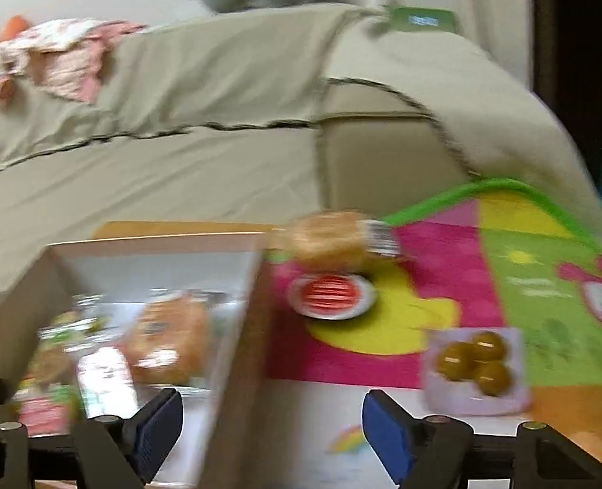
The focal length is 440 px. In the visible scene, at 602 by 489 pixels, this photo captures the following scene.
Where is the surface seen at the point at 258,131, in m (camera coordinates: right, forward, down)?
(-0.091, 0.955, -0.252)

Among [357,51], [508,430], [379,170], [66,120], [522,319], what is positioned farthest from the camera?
[66,120]

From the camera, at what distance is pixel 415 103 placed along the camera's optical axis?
0.392 m

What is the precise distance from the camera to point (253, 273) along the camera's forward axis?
0.275 meters

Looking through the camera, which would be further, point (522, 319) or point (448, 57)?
point (448, 57)

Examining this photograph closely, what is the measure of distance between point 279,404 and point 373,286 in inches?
5.38

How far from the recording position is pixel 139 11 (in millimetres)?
1125

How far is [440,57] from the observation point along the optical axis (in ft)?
1.889

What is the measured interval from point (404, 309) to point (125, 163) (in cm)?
73.9

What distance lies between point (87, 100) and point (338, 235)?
0.998 meters

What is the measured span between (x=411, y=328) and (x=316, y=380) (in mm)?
84

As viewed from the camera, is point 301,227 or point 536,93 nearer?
point 301,227

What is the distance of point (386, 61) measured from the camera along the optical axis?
0.496 m

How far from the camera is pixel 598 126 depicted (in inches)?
28.82

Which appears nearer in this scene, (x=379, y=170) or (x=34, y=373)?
(x=34, y=373)

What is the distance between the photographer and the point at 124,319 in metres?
0.340

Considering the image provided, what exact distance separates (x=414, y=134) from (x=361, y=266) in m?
0.142

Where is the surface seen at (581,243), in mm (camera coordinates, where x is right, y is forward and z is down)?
(294, 396, -9)

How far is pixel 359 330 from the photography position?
32.1 centimetres

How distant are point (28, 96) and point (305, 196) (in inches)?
37.76

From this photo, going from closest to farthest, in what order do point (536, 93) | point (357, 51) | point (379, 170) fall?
point (379, 170) → point (357, 51) → point (536, 93)

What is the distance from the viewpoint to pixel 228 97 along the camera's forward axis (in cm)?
100.3

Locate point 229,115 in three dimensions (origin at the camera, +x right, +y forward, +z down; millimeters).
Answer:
(-166, 1018, -310)
